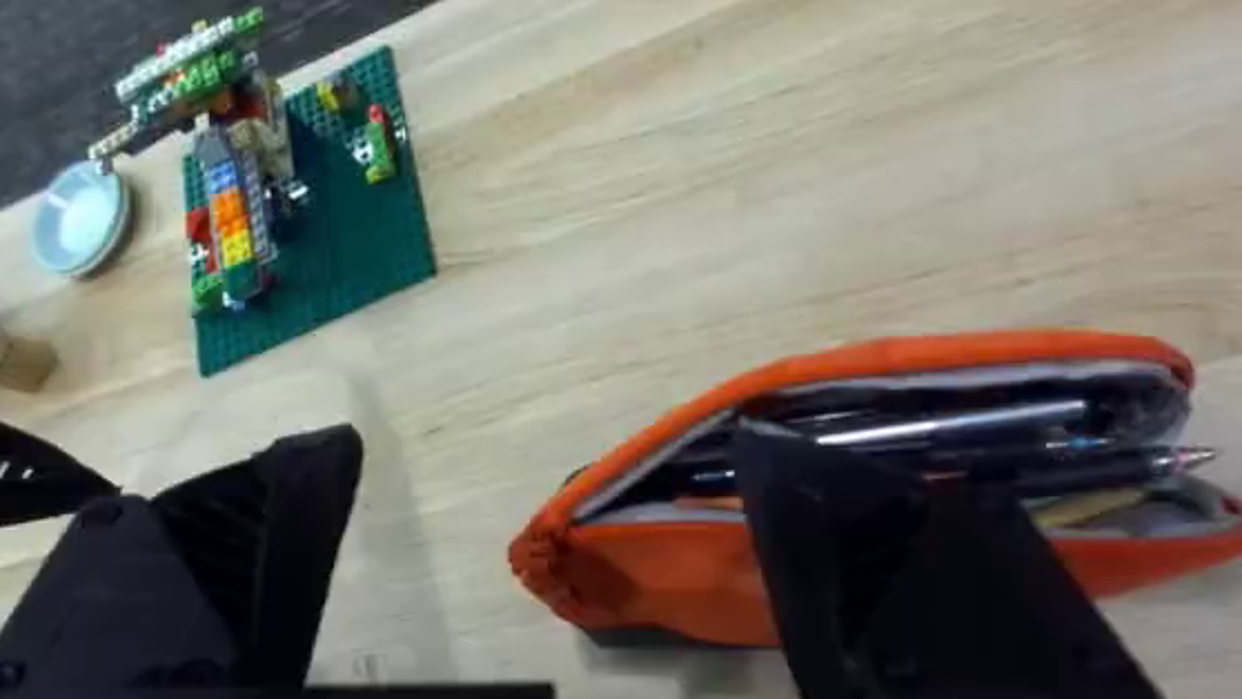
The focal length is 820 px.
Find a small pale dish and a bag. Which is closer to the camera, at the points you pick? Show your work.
Small pale dish: at (81, 221), depth ~ 54.9 cm
Bag: at (675, 582), depth ~ 26.7 cm
Comparison: 26.7 < 54.9
Closer: bag
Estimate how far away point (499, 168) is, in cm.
43.5
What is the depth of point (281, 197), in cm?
47.6
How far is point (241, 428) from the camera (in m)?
0.46
